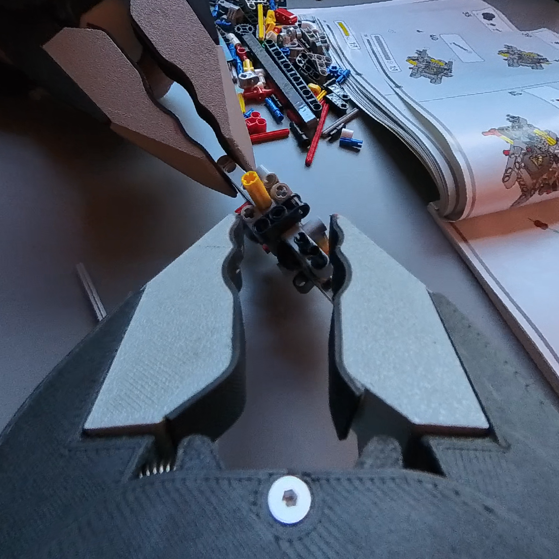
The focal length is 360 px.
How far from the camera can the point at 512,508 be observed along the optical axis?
0.178 ft

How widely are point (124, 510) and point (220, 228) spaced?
8.4 centimetres

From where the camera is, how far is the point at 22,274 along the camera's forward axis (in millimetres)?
191

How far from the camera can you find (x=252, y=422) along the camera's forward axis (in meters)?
0.163

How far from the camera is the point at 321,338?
0.594 feet

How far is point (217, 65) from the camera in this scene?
0.523ft

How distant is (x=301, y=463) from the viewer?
15.6 centimetres

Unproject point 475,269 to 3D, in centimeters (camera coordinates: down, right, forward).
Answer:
(-0.7, 11.0, 19.8)

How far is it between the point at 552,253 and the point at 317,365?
15.2 cm

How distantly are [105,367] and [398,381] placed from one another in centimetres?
5.9

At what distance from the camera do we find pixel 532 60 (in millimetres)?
283

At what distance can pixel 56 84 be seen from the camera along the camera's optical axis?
15.2cm

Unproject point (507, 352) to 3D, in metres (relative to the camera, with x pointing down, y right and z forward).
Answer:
(0.036, 0.114, 0.181)

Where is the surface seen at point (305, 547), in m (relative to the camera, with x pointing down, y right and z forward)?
(0.033, 0.003, 0.048)

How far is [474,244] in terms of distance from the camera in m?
0.205

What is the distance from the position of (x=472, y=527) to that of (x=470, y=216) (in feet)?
0.607
